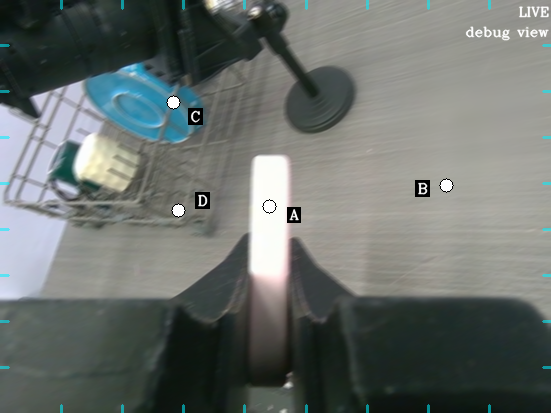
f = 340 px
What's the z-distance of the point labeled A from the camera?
10.3 cm
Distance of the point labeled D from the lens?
59.9 cm
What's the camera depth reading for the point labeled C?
44.2 cm
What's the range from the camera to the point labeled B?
37.7 cm
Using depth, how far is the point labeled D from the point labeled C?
21.6 cm
